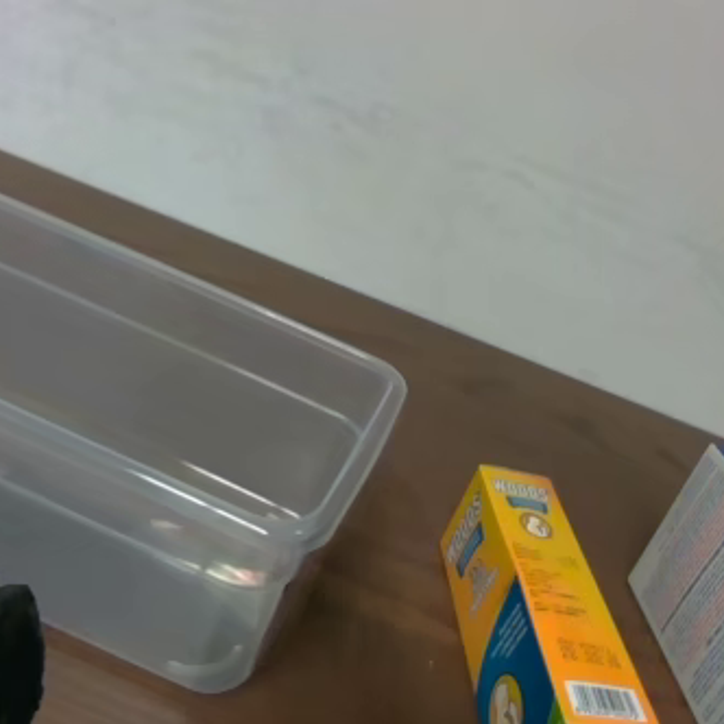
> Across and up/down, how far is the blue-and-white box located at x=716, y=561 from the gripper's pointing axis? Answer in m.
0.155m to the right; 0.142m down
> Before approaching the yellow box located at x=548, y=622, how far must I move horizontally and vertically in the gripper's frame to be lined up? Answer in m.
0.061m to the right; 0.123m down
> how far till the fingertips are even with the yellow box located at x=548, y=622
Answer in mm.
about 139mm
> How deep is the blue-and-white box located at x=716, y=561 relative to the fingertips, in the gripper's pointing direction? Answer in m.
about 0.200m
